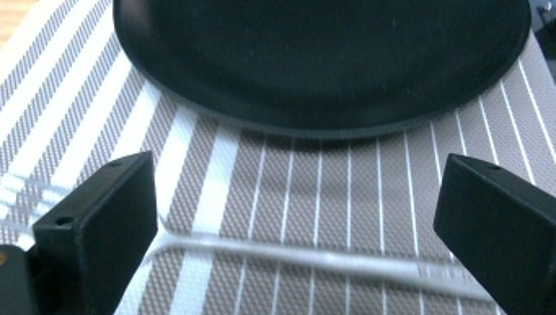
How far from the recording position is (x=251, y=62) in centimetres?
19.0

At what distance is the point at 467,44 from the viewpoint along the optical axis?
18.6 centimetres

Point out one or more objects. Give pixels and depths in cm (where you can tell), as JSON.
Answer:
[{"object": "clear plastic fork", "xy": [299, 252]}, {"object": "black plate", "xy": [320, 38], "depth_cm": 20.1}, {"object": "grey striped placemat", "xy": [307, 190], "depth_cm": 15.0}]

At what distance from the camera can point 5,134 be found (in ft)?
0.541

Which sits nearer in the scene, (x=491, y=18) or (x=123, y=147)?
(x=123, y=147)

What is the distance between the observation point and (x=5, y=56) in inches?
7.73

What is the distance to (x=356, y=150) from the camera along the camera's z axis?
161mm

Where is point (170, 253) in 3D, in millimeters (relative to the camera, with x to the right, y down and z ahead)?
(-41, 37, 134)

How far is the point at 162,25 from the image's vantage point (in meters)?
0.195

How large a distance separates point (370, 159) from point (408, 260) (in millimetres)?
46

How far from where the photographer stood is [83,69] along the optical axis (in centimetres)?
19.0

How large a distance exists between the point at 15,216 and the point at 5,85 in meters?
0.085

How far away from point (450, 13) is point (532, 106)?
2.69 inches

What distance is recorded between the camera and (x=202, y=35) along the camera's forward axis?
20.0 centimetres

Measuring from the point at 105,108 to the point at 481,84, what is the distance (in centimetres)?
17.5

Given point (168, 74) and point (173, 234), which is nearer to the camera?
point (173, 234)

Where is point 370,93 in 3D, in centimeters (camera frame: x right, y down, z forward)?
(4.5, -3.1, 17.6)

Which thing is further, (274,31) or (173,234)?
(274,31)
